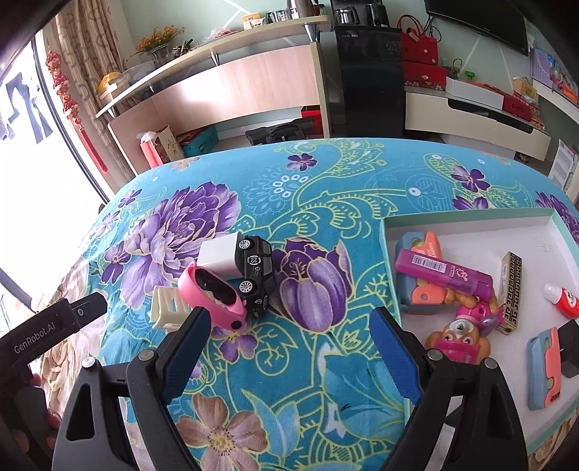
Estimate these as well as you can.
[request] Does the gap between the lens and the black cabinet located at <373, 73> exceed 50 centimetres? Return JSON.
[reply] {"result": true}
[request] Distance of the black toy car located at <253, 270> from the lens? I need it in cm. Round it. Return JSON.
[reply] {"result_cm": 17}
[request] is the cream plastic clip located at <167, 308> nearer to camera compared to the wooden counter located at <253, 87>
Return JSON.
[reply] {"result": true}
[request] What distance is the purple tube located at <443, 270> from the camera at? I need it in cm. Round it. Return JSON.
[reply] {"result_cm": 13}
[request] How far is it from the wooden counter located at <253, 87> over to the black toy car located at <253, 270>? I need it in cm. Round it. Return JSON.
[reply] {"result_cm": 135}
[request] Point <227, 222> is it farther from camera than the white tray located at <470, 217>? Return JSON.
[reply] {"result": true}
